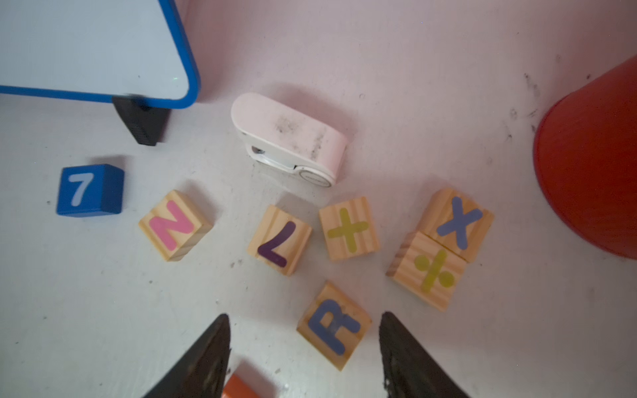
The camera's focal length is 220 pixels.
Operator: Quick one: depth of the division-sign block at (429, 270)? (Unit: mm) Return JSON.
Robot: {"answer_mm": 125}
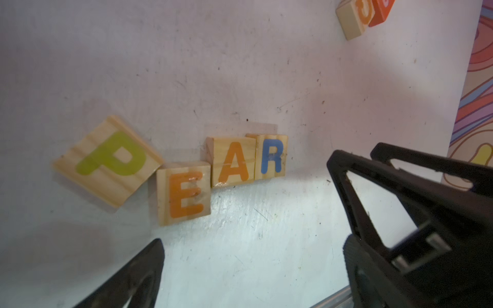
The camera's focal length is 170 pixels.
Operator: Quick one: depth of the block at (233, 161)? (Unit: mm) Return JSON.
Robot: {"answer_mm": 109}
